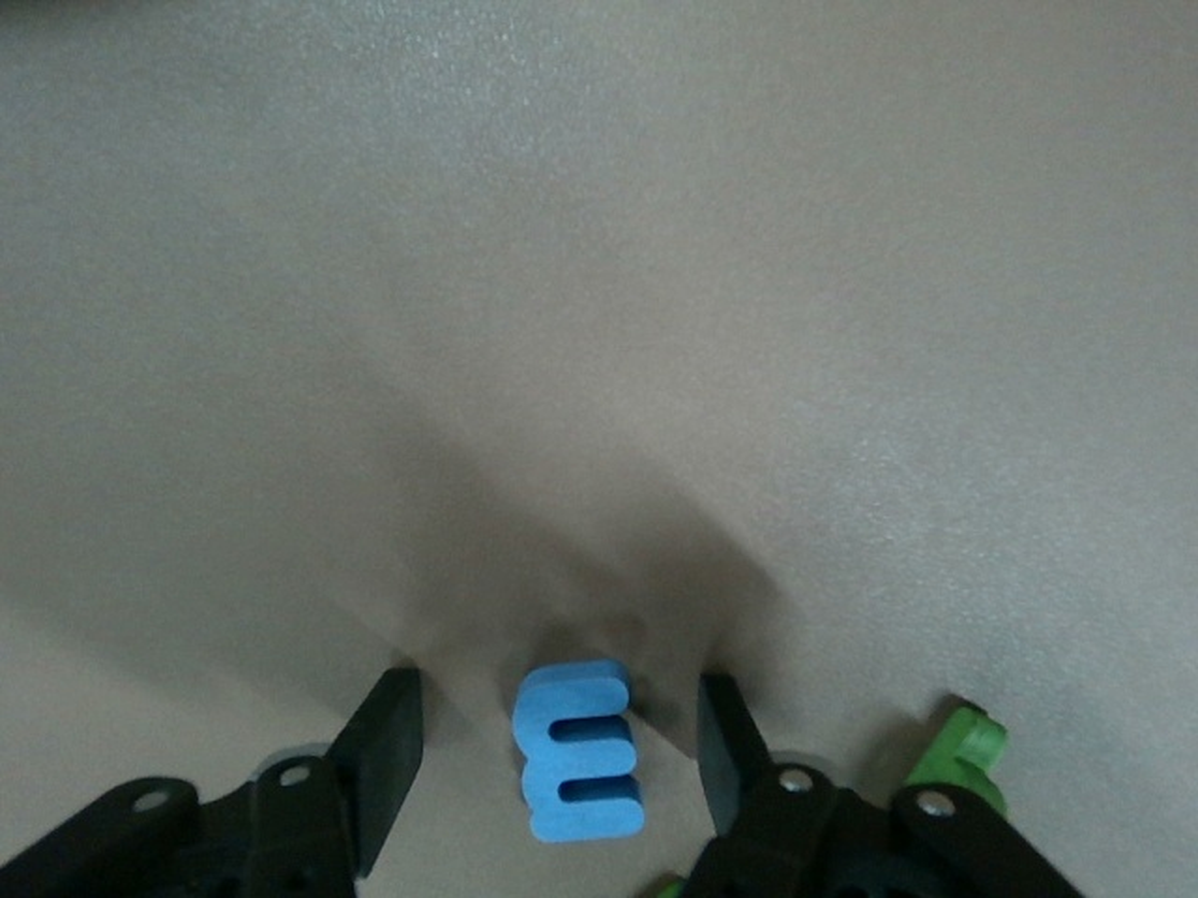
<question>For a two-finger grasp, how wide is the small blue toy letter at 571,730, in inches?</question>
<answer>0.9</answer>
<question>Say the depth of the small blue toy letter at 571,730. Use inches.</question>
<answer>5.8</answer>
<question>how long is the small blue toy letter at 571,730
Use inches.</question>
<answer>1.4</answer>
